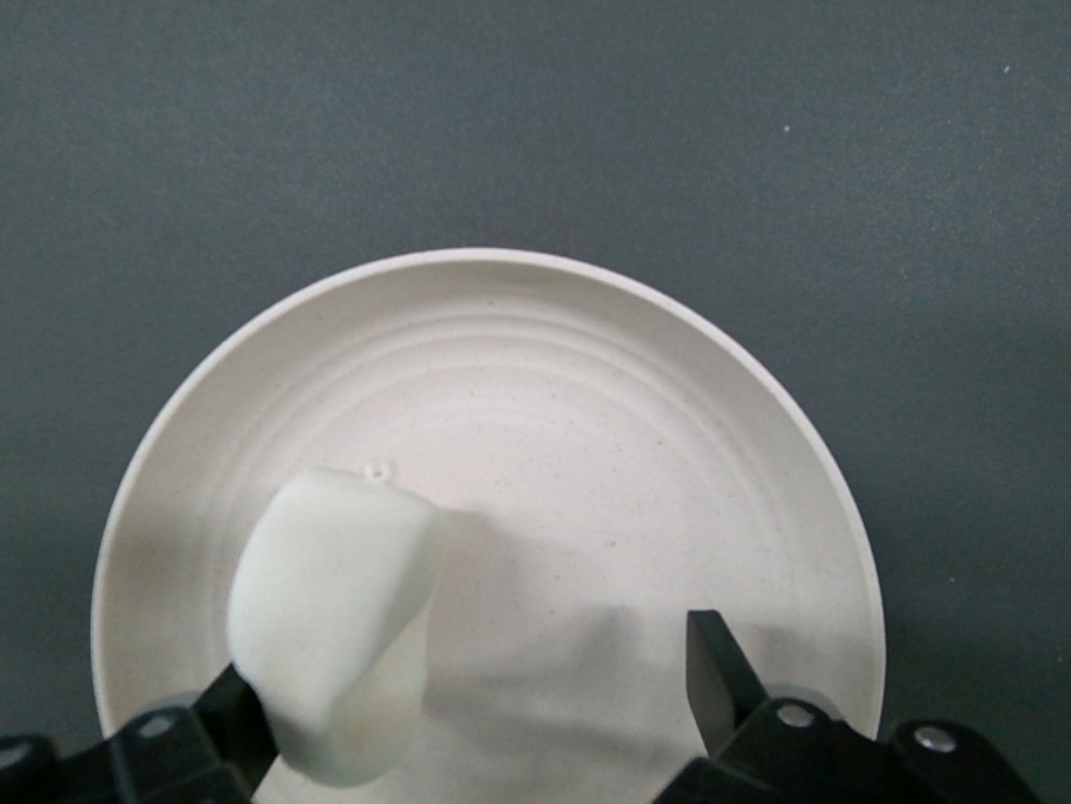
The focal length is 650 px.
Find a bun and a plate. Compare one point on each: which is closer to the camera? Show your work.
Bun: pixel (333, 635), depth ≈ 12.2 cm
Plate: pixel (588, 421), depth ≈ 17.7 cm
Compare the depths: 12.2 < 17.7
Closer to the camera: bun
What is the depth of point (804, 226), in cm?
17.7
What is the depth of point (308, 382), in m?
0.174
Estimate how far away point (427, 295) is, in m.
0.163
